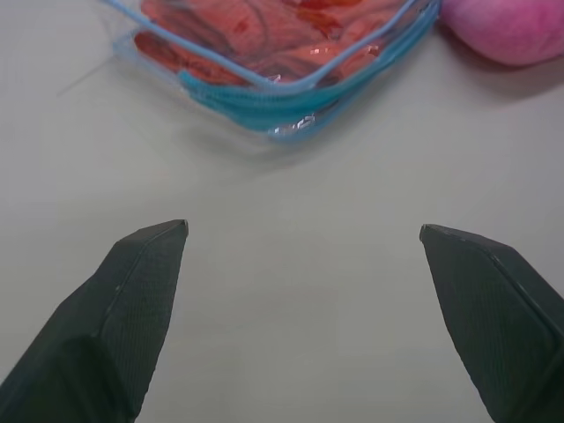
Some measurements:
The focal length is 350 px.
Is the spot at (538, 407) at a shallower depth than the spot at (442, 240)? Write 1 for yes and 0 for no.
1
Need the farther of the spot at (332, 25) and the spot at (477, 342) from the camera. Reply in plain English.
The spot at (332, 25) sits farther back.
depth check: the spot at (164, 256) vs the spot at (521, 382), which is farther
Reply in plain English.
The more distant is the spot at (164, 256).
Distance from the spot at (477, 342) to the spot at (521, 382)? Reply in plain English.
About 1.2 centimetres, straight-line.
How far back from the lens is the spot at (439, 276)? Reply in plain English.
Roughly 9.1 centimetres.
How far would I have to move to get from the spot at (442, 240) to the spot at (164, 256) in a straight line? Reply in plain English.
It's about 7.1 centimetres.
Compute the norm of the vector from the spot at (439, 276) to the spot at (538, 407). Reply in plain English.
Somewhere around 3.7 centimetres.
